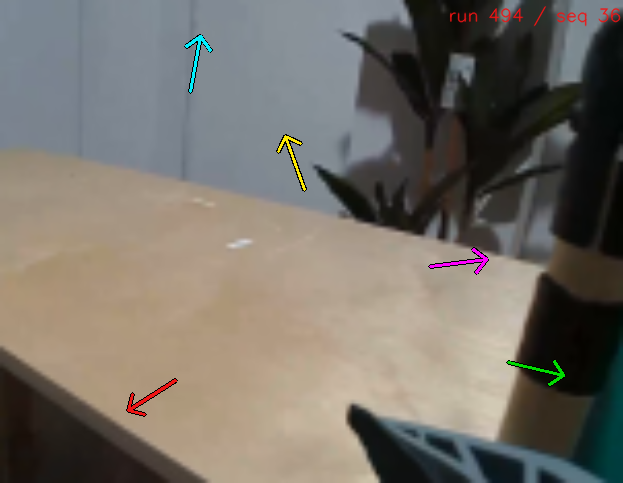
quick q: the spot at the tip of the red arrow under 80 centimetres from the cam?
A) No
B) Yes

B) Yes

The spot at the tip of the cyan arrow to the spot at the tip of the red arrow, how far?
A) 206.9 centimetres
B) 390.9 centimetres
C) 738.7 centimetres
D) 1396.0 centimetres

A) 206.9 centimetres

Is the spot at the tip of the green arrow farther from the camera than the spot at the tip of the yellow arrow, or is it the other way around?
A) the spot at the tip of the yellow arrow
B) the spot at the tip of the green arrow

A) the spot at the tip of the yellow arrow

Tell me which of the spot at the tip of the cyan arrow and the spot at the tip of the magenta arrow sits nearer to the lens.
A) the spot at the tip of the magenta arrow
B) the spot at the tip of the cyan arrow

A) the spot at the tip of the magenta arrow

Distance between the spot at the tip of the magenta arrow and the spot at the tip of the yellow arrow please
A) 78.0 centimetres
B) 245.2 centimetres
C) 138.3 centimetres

C) 138.3 centimetres

